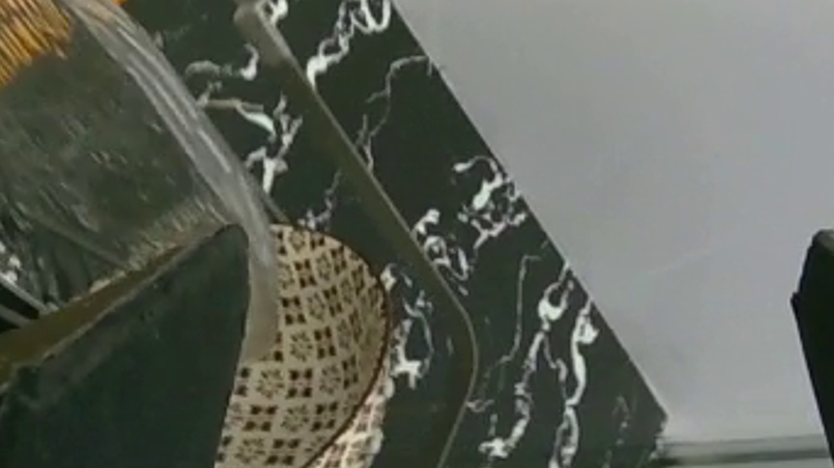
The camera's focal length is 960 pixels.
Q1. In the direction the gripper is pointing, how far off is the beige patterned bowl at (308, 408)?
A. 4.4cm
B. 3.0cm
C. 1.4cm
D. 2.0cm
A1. B

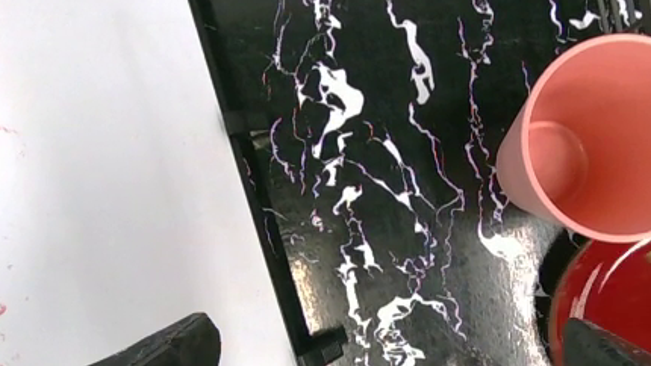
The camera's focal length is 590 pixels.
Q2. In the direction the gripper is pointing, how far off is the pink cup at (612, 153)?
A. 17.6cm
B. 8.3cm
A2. A

